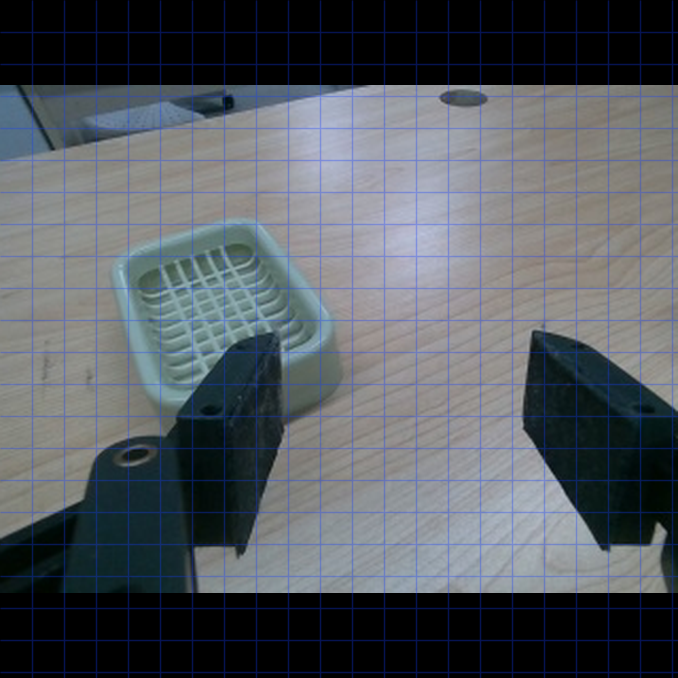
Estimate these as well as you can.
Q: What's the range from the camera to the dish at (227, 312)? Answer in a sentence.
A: Its depth is about 24.0 cm.
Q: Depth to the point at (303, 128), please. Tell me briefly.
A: About 43.5 cm.
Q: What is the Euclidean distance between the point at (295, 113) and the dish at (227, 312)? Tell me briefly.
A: Looks like 30.7 cm.
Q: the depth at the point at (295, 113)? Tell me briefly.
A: Roughly 46.1 cm from the viewpoint.
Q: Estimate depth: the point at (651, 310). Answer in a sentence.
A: It's about 24.5 cm away.
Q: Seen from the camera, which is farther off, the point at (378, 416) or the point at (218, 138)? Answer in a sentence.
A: I think the point at (218, 138).
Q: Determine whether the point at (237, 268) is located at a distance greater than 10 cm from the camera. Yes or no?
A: Yes.
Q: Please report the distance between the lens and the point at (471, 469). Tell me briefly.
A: Depth: 18.8 cm.
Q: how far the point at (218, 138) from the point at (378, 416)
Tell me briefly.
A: Just about 33.7 cm.
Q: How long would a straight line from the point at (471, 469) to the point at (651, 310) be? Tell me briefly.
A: Around 14.8 cm.
